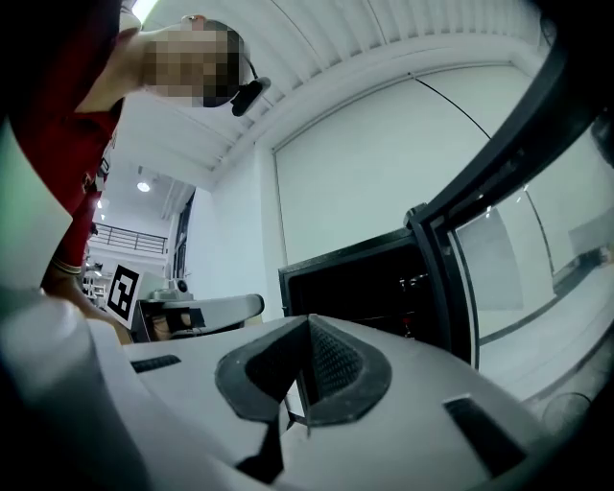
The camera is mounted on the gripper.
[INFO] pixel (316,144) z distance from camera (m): 1.25
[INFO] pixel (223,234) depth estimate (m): 1.49
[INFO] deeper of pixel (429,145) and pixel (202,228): pixel (202,228)
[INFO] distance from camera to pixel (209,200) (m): 2.05
